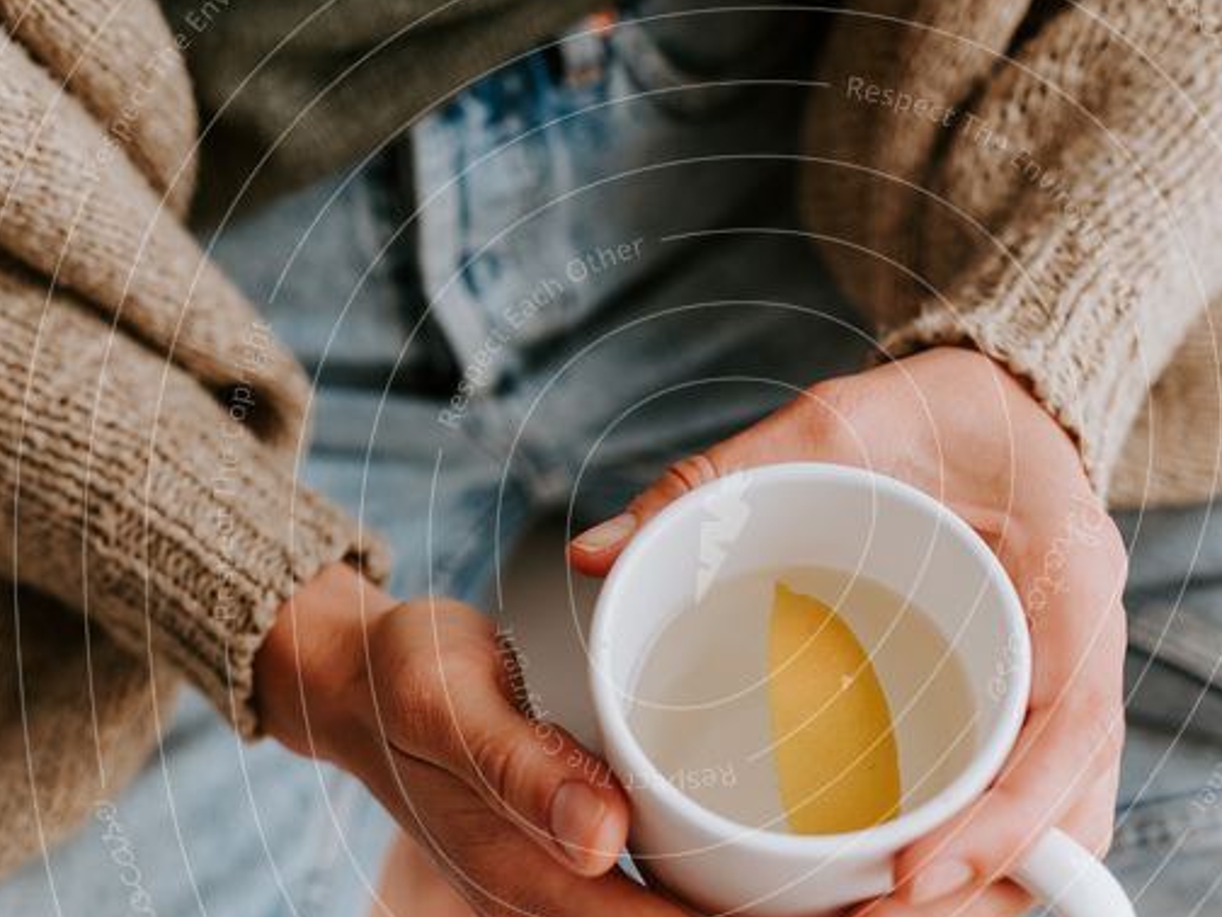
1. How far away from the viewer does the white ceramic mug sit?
around 13.2 in
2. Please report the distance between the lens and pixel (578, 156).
around 18.6 in
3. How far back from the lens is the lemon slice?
around 14.0 in
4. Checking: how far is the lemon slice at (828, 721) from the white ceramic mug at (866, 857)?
around 1.3 in
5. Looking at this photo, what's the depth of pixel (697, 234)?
around 19.6 in
